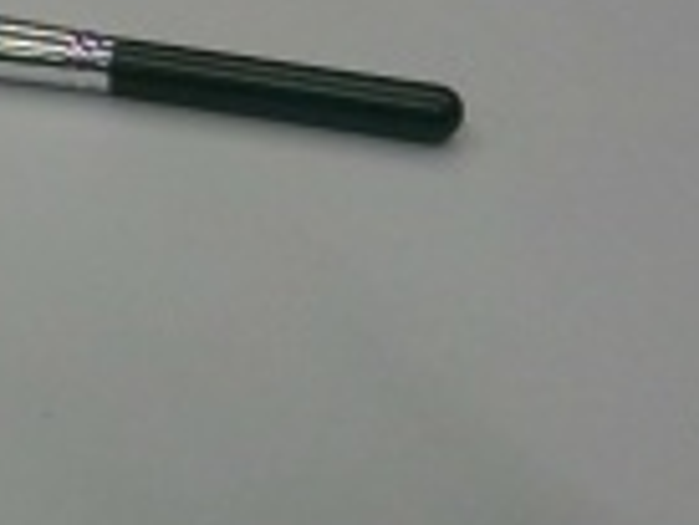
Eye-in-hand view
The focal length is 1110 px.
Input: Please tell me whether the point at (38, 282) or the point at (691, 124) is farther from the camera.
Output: The point at (691, 124).
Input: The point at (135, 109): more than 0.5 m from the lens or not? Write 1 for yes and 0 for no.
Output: 0
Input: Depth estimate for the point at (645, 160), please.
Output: Approx. 0.248 m.
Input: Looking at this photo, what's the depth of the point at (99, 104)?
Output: Approx. 0.236 m.
